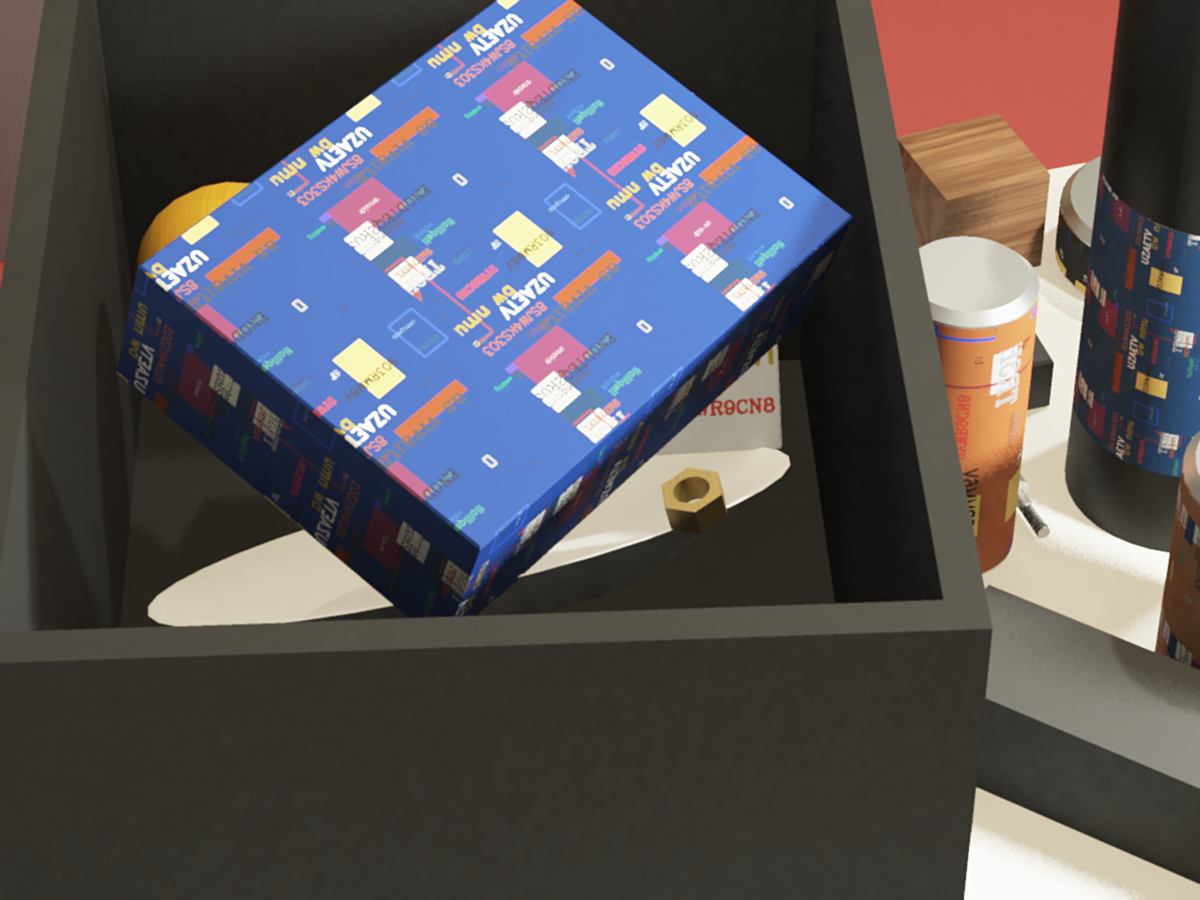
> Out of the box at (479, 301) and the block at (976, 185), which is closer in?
Comparing the box at (479, 301) and the block at (976, 185), the smaller distance from the camera belongs to the box.
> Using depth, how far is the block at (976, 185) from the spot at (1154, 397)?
In the real scene, the block at (976, 185) and the spot at (1154, 397) are separated by 18.2 cm, point to point.
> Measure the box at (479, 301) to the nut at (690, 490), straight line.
The vector from the box at (479, 301) to the nut at (690, 490) has a length of 9.8 cm.
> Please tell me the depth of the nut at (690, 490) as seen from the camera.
The camera sees the nut at (690, 490) at a depth of 108.0 cm.
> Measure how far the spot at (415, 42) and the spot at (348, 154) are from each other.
As the crow flies, the spot at (415, 42) to the spot at (348, 154) is 20.5 cm.
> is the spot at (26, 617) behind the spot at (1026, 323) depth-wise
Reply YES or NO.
NO
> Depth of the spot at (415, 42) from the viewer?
The spot at (415, 42) is at a depth of 126.2 cm.
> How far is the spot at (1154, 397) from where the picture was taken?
Measured from the camera, the spot at (1154, 397) is 124.1 cm away.
